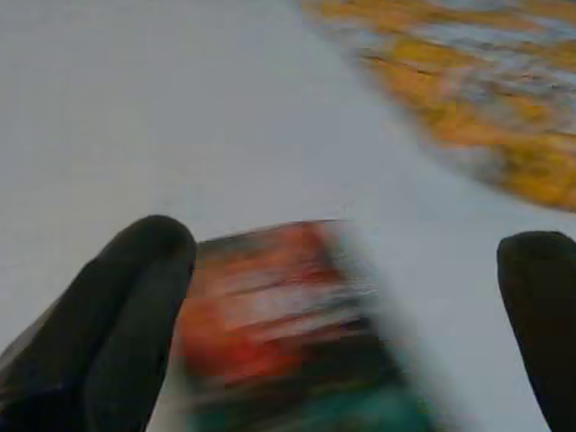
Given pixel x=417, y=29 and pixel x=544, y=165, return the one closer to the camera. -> pixel x=544, y=165
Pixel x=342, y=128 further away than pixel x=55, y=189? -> yes
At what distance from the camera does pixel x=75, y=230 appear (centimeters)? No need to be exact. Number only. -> 36
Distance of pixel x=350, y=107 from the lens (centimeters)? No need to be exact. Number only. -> 57
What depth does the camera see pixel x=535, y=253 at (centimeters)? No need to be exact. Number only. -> 9
